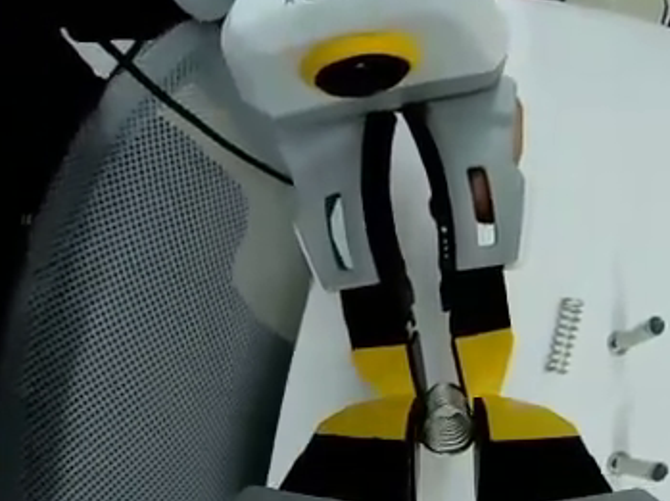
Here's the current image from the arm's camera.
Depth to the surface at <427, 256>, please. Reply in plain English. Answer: I'd estimate 28.0 centimeters.
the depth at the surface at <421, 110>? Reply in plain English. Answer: Somewhere near 12.3 centimeters.
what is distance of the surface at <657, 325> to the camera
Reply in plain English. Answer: 16.8 centimeters, roughly.
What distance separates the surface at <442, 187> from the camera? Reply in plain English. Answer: It's 13.4 centimeters away.
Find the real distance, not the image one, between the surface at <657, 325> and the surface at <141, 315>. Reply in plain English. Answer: approx 29.3 centimeters
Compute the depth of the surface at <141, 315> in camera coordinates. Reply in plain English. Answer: About 22.0 centimeters from the camera.
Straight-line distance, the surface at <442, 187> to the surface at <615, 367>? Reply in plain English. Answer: ~19.4 centimeters
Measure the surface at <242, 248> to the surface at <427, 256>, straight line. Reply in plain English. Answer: Approximately 13.0 centimeters.
